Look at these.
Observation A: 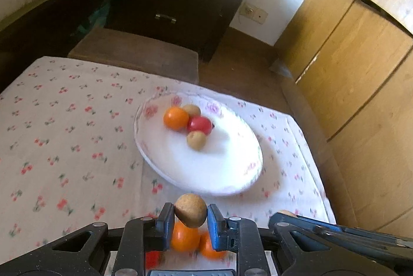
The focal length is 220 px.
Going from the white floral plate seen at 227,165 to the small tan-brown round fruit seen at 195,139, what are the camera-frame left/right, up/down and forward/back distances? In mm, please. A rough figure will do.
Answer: 47 mm left / 36 mm up / 17 mm back
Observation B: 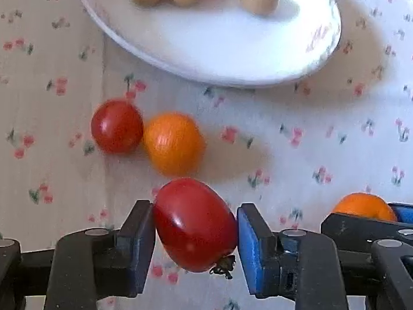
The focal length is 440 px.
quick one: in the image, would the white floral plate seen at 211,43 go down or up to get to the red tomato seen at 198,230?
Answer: Down
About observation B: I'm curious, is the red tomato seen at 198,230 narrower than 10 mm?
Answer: No
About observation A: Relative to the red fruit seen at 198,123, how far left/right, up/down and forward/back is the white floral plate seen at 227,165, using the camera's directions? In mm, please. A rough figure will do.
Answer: 42 mm right / 60 mm down / 2 mm forward
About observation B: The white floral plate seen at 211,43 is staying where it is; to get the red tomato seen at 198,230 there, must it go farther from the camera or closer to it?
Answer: Farther
